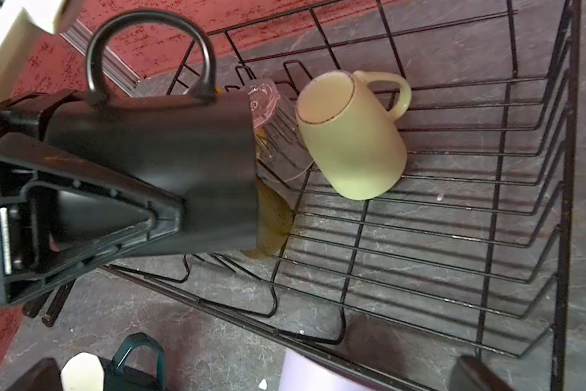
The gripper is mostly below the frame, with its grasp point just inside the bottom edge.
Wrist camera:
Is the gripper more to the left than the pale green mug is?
yes
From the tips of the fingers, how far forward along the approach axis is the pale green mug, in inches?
9.7 in
